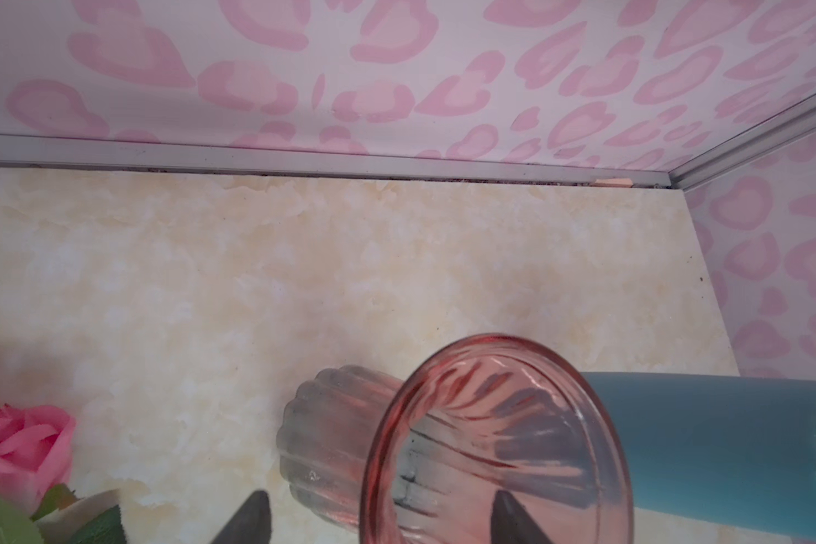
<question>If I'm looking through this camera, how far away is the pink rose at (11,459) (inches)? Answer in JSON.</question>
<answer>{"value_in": 7.6}</answer>
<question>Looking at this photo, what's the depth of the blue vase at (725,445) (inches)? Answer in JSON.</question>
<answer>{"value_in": 7.8}</answer>
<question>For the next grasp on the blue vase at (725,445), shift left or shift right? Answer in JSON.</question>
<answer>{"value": "right"}</answer>
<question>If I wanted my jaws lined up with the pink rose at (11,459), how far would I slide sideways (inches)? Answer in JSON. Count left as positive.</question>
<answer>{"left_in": 7.5}</answer>
